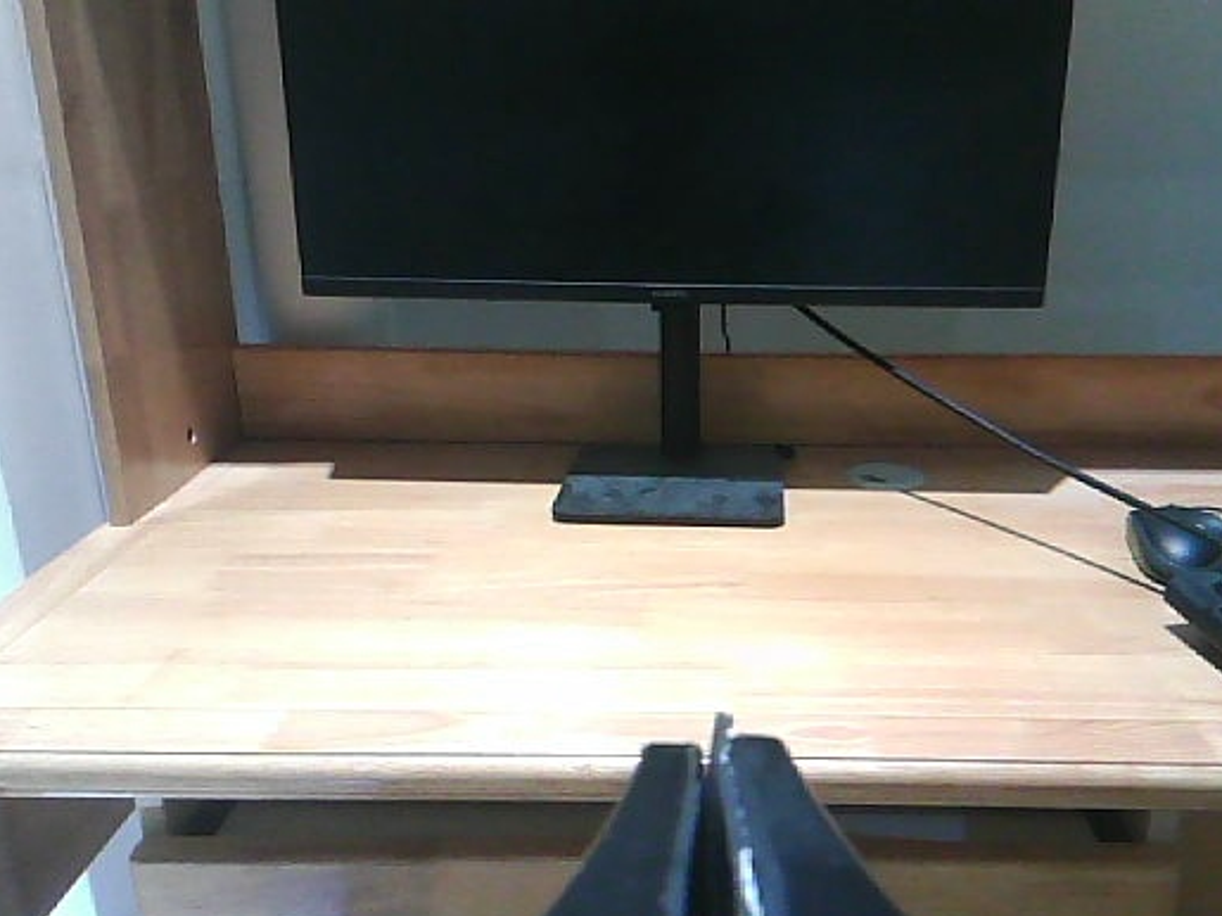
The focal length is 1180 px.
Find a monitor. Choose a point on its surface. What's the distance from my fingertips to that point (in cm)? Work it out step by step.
Where the fingertips would meet: at (713, 824), depth ~ 12.0 cm
Monitor: at (670, 143), depth ~ 81.8 cm
Ahead = object depth - fingertip depth = 81.8 - 12.0 = 69.8 cm
Right of the fingertips ~ -3.0 cm
Down from the fingertips ~ -29.8 cm
Total distance = sqrt(ahead**2 + right**2 + down**2) = sqrt(69.8**2 + (-3.0)**2 + (-29.8)**2) = 76.0 cm
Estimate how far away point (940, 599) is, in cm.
74.5
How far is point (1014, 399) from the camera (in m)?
1.045
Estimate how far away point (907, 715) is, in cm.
61.0
